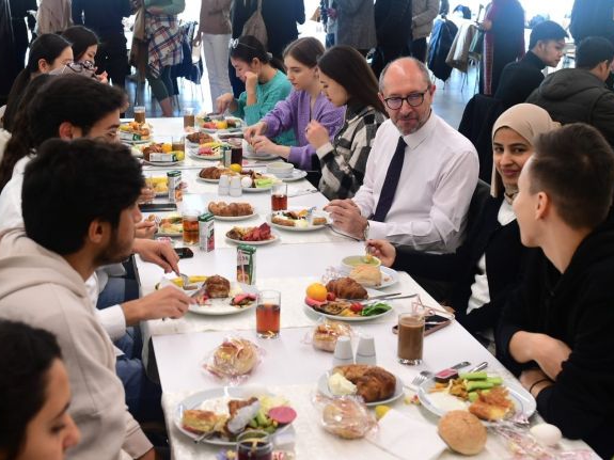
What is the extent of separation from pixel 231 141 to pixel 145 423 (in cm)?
247

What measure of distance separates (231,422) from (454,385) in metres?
0.55

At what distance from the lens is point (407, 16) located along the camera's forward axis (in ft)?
26.1

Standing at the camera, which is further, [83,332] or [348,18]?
[348,18]

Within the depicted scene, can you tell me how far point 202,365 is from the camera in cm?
204

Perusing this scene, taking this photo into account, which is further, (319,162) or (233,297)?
(319,162)

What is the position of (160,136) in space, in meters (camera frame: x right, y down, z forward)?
(-0.93, -0.60, 5.17)

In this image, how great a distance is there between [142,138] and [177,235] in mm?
2029

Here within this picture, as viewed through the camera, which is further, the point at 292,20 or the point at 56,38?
the point at 292,20

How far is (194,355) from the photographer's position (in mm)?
2103

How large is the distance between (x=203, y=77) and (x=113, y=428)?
433 inches

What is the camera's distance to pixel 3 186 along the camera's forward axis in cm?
277

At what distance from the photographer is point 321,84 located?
413 cm

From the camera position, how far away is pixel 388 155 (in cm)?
347

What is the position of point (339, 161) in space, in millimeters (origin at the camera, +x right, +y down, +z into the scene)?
(153, -326, 3886)

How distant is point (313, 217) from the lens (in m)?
3.22

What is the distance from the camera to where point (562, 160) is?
6.31 feet

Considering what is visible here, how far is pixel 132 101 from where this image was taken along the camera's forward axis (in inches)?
389

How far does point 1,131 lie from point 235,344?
200cm

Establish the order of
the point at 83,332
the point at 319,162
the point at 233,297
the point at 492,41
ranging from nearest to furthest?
1. the point at 83,332
2. the point at 233,297
3. the point at 319,162
4. the point at 492,41

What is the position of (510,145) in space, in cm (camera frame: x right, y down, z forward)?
(70, -29, 280)

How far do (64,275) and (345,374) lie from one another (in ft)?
2.24

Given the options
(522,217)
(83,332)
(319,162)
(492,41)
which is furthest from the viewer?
(492,41)
